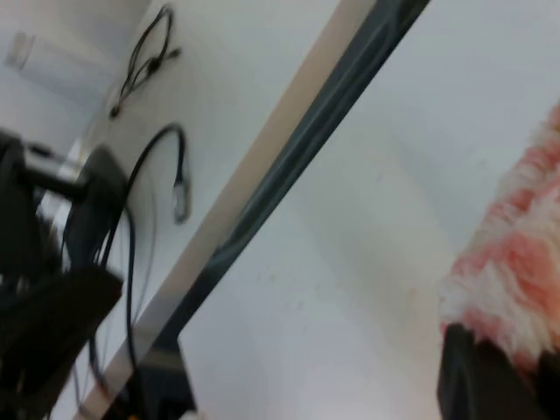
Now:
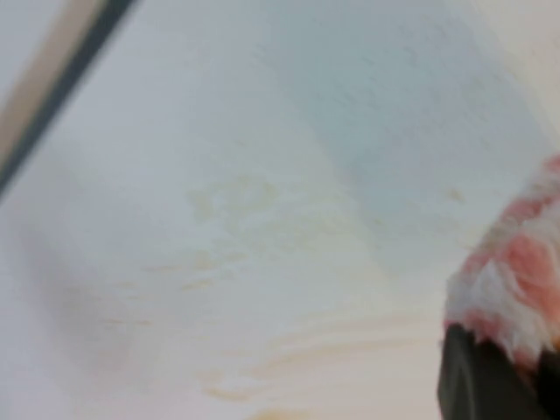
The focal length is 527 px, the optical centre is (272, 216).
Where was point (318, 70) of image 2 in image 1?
out of view
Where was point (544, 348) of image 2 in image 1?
on the gripper
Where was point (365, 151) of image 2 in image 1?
out of view
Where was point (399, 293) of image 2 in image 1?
out of view
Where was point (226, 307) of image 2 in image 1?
out of view
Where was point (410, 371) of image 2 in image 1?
out of view
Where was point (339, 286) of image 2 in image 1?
out of view
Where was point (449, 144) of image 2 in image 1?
out of view
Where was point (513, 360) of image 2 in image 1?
on the gripper
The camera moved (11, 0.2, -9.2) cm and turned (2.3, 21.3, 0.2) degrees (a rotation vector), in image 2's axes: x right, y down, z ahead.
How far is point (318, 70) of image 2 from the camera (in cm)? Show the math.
Same point in image 1: out of view, so can't triangulate
Depth ≈ 35.3 cm
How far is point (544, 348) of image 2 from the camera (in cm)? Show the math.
Same point in image 1: it moves with the camera, so can't triangulate
Depth ≈ 9.9 cm
